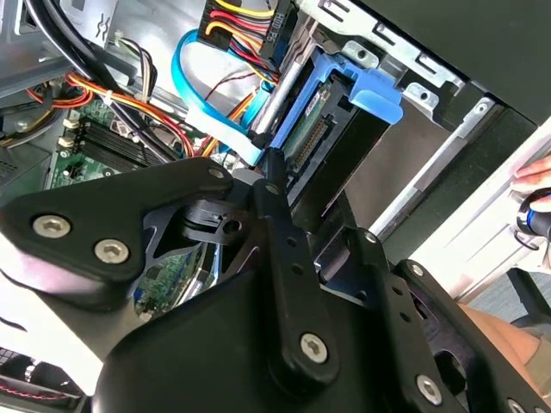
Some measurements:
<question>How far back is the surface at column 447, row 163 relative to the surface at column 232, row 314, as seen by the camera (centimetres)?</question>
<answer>about 9.0 cm</answer>
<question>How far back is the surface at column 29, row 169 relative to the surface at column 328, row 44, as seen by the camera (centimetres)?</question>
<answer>about 16.9 cm</answer>
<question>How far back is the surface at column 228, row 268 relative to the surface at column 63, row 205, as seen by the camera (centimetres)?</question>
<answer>about 3.4 cm</answer>
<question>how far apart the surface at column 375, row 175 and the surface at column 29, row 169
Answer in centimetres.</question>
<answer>about 31.0 cm</answer>
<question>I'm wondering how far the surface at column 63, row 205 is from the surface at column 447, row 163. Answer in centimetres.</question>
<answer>about 15.8 cm</answer>
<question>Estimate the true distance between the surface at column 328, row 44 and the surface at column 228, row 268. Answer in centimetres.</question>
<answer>about 10.5 cm</answer>
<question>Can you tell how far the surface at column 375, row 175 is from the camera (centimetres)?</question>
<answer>about 24.5 cm</answer>
